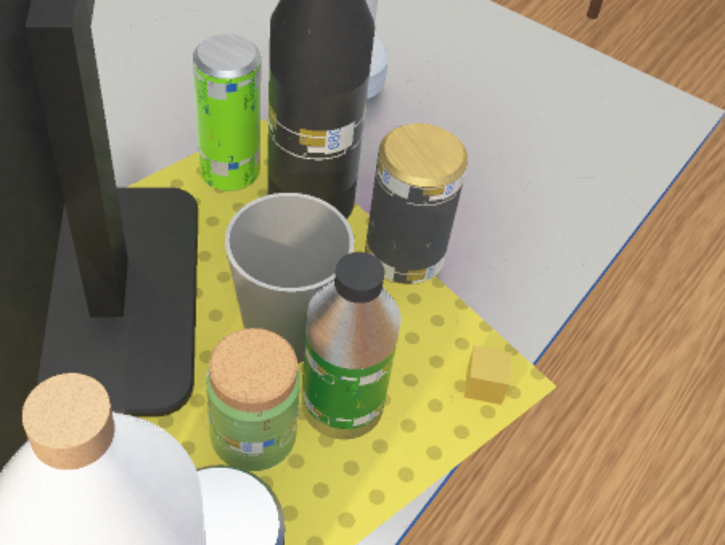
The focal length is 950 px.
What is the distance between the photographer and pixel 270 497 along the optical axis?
61.2 centimetres

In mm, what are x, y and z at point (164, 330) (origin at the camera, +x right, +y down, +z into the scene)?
(-149, 44, 713)

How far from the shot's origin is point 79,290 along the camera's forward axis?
2.392ft

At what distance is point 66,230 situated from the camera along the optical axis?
76.5cm

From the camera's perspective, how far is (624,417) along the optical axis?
1617 mm

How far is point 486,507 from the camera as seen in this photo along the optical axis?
1493 millimetres

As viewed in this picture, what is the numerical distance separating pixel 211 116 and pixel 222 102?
0.068 feet

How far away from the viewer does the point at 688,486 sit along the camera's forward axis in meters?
1.548

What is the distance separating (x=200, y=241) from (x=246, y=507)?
0.255m

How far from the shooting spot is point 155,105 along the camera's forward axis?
0.881m

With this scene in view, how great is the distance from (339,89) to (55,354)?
0.285 m

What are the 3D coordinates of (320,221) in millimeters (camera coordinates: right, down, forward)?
(-30, -37, 685)

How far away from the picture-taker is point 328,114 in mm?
697
